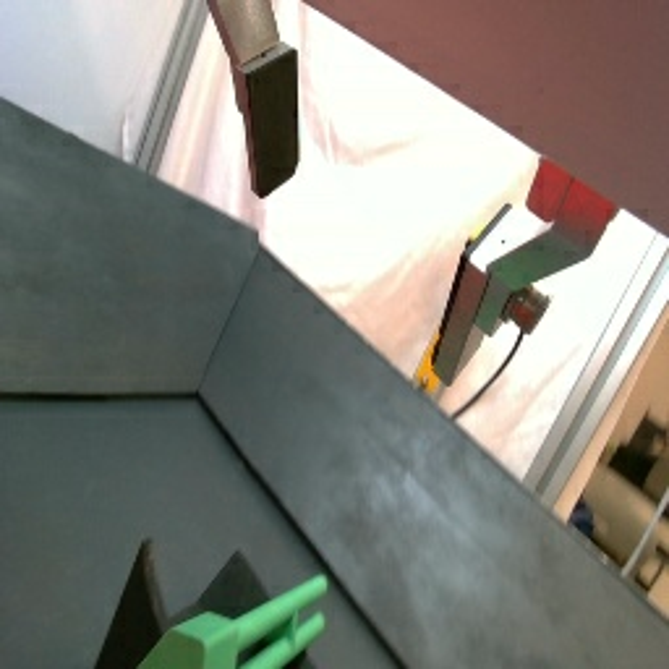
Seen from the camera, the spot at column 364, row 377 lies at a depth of 21.0in.
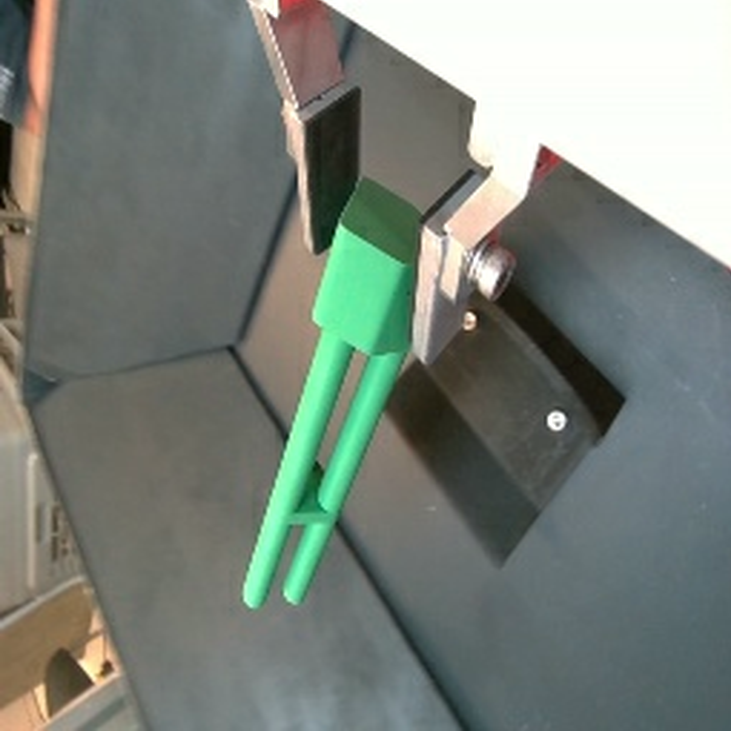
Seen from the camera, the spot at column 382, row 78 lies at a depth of 13.6in.
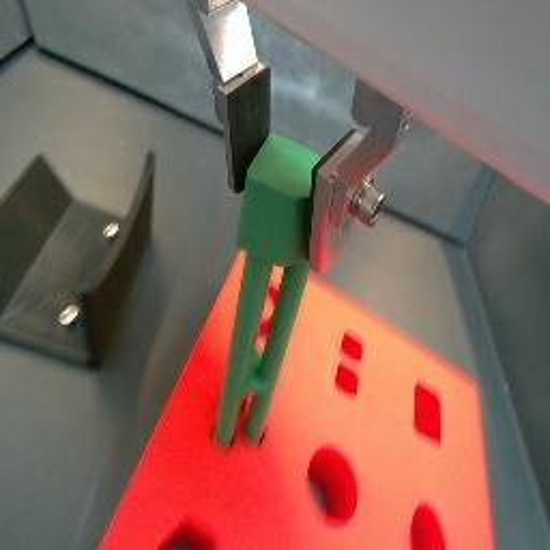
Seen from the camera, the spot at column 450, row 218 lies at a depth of 19.3in.
